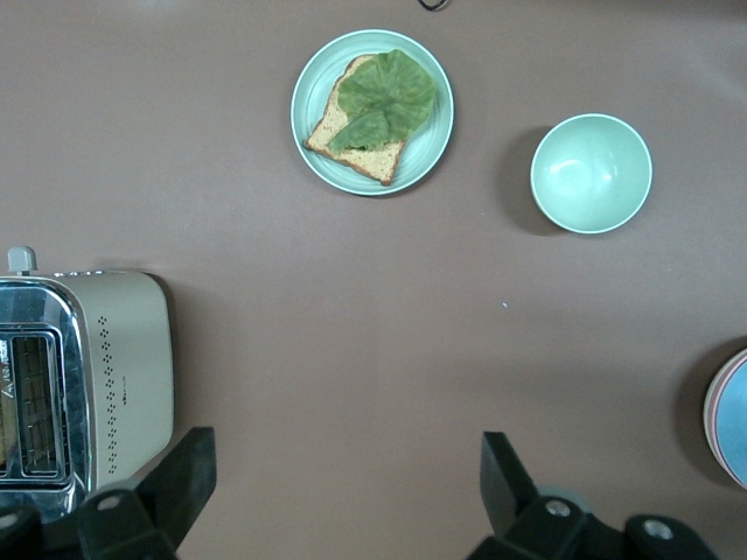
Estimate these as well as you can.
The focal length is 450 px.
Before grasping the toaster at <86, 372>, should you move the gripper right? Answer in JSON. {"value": false}
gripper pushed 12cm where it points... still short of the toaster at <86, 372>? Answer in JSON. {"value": true}
